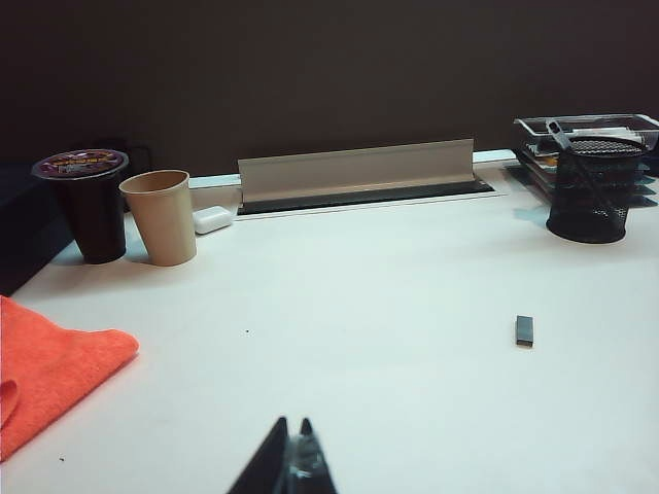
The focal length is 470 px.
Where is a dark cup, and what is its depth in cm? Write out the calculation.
Location: (87, 204)
Edges: (80, 150), (80, 251)
Size in the image = 251 − 150 = 101 px
Actual size ≈ 11.6 cm
Depth = focal length × actual size / size in the image = 470 × 11.6 / 101 = 54.0 cm
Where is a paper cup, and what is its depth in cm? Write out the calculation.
Location: (160, 216)
Edges: (153, 172), (164, 266)
Size in the image = √((164 − 153)² + (266 − 172)²) = 95 px
Actual size ≈ 11.0 cm
Depth = focal length × actual size / size in the image = 470 × 11.0 / 95 = 54.4 cm
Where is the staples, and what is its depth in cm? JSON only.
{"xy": [525, 331], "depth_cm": 38.3}
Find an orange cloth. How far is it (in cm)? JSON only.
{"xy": [46, 364], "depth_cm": 37.8}
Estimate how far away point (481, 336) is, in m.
0.389
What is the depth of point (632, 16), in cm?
70.0
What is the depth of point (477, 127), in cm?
76.0
